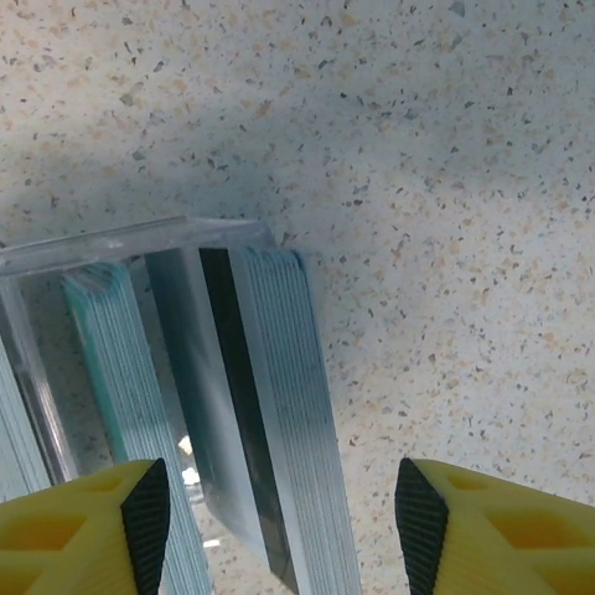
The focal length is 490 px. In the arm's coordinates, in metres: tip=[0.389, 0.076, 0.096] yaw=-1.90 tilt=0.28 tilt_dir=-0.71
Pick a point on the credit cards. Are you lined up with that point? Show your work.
Credit cards: at (280, 409)
Spot straight below the gripper: (276, 453)
Gap right in the image: about 0.001 m
Gap up in the image: about 0.010 m
Image right, in the arm's axes = (cos(yaw), sin(yaw)) = (cos(-1.90), sin(-1.90)) = (-0.323, -0.946)
Image up, in the arm's axes = (-sin(yaw), cos(yaw)) = (0.946, -0.323)
Move = gap right * image right + gap up * image up = 0.001 * (-0.323, -0.946) + 0.010 * (0.946, -0.323) = (0.009, -0.004) m
New position = tip + move = (0.389, 0.076) + (0.009, -0.004) = (0.398, 0.072) m
Distance to move = sqrt(0.009^2 + (-0.004)^2) = 0.010 m
Lined up (within 0.02 m)? 0.010 < 0.02, so yes
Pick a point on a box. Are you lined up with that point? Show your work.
Box: at (63, 254)
Spot straight below the gripper: (276, 453)
Gap right in the image: about -0.064 m
Gap up in the image: about 0.036 m
Image right, in the arm's axes = (cos(yaw), sin(yaw)) = (cos(-1.90), sin(-1.90)) = (-0.323, -0.946)
Image up, in the arm's axes = (-sin(yaw), cos(yaw)) = (0.946, -0.323)
Move = gap right * image right + gap up * image up = -0.064 * (-0.323, -0.946) + 0.036 * (0.946, -0.323) = (0.055, 0.049) m
New position = tip + move = (0.389, 0.076) + (0.055, 0.049) = (0.444, 0.125) m
Distance to move = sqrt(0.055^2 + 0.049^2) = 0.074 m
Lined up (within 0.02 m)? 0.074 >= 0.02, so no
